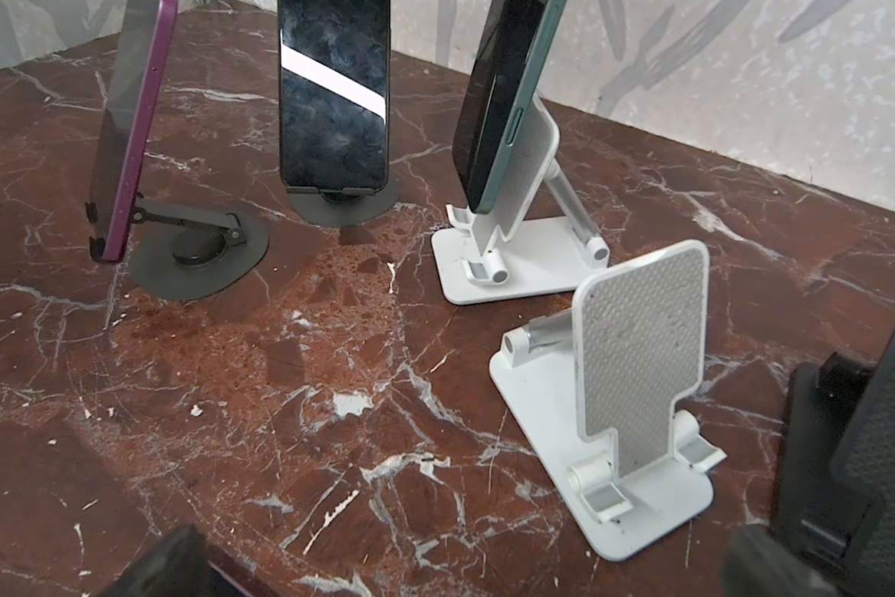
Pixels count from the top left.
Q: What's the depth of the purple phone located at [131, 109] in this frame? Answer in a sentence.
A: The picture puts the purple phone located at [131, 109] at a depth of 259 mm.
Q: What lateral offset separates the white phone stand located at [518, 268] from the gripper's fingertips? Answer in a sentence.
A: Centering the tool tip on the white phone stand located at [518, 268] calls for a sideways translation of 35 mm right.
Q: The teal phone located at [511, 84] vs. the dark phone located at [333, 68] — which is nearer the gripper? Answer in a sentence.
A: Relative to the fingertips, the closer of the teal phone located at [511, 84] and the dark phone located at [333, 68] is the teal phone.
